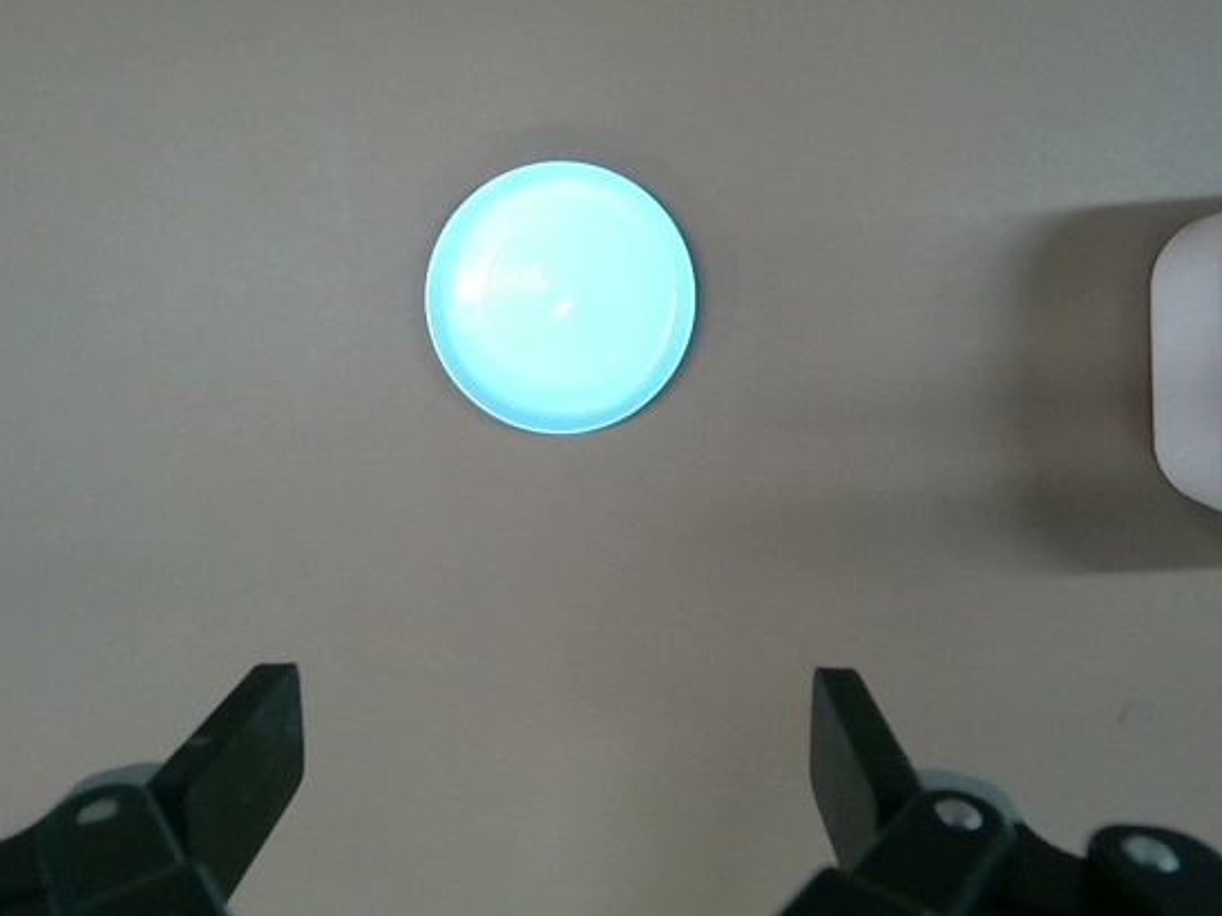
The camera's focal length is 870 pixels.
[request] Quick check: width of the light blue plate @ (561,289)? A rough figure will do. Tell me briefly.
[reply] Around 19 cm across.
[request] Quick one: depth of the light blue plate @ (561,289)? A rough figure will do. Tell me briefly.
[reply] Approximately 60 cm.
